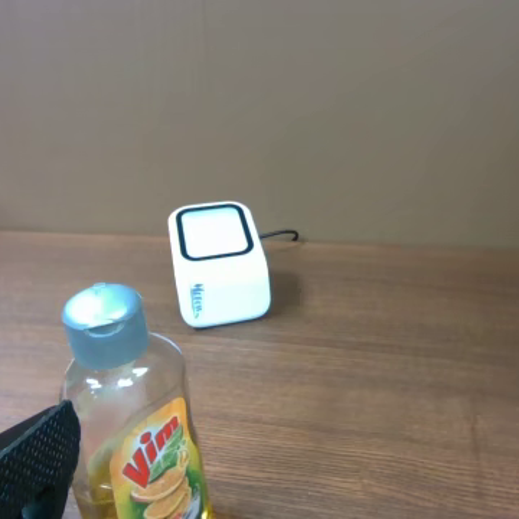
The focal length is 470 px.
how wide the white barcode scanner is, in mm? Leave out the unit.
87

